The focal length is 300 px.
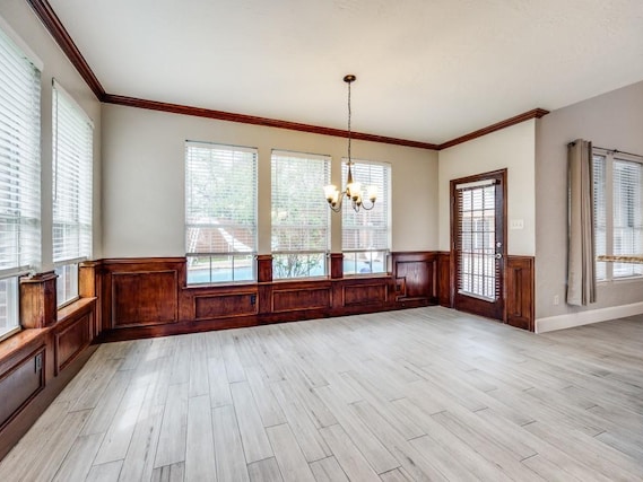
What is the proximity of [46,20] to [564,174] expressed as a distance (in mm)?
5814

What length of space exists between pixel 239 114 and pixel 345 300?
3166mm

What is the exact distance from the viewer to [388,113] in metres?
4.13

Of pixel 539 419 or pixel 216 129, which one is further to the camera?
pixel 216 129

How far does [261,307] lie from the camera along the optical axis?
14.1 feet

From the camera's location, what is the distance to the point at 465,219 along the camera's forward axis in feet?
16.8

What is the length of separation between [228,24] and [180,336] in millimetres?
3420

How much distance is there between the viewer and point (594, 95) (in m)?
3.60

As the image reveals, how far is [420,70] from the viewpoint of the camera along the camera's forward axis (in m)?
3.06

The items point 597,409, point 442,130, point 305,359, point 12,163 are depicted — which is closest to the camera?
point 12,163

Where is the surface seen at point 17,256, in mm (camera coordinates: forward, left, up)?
(1941, 2012, -105)

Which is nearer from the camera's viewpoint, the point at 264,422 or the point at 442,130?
the point at 264,422

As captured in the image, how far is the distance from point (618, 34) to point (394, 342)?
347cm

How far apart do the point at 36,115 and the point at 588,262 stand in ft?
20.3

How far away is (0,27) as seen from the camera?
5.55ft

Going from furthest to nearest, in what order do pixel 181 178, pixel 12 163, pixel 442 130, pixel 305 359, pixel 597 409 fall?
1. pixel 442 130
2. pixel 181 178
3. pixel 305 359
4. pixel 597 409
5. pixel 12 163

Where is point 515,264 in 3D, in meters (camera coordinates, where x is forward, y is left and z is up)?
(4.26, -2.70, -0.33)

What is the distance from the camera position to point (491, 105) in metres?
3.89

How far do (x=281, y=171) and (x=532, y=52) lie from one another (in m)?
3.05

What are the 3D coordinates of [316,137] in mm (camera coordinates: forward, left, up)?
(4617, 76, 1592)

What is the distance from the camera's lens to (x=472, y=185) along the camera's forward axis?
16.1 ft

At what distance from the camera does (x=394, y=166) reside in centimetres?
523

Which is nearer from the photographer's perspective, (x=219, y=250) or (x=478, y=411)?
(x=478, y=411)
